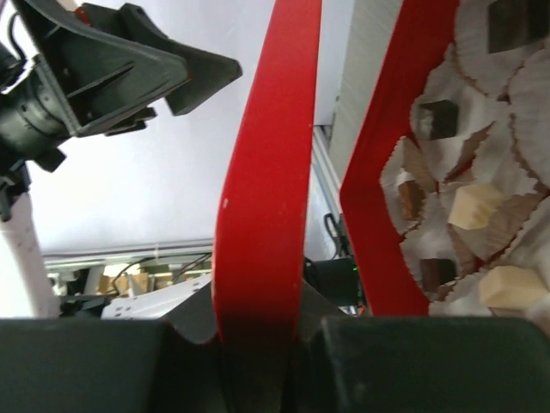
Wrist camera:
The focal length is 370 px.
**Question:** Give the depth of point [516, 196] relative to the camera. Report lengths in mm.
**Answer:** I'd say 202 millimetres.

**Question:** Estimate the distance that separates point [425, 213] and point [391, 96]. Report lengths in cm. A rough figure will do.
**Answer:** Close to 9 centimetres.

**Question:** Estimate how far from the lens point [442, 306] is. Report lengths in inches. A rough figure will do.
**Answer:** Somewhere near 11 inches.

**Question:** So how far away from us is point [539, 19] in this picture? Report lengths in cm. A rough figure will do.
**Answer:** Point [539, 19] sits about 19 centimetres away.

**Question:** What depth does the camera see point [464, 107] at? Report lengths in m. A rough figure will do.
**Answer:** Close to 0.26 metres.

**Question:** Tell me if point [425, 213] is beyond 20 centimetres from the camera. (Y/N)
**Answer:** Y.

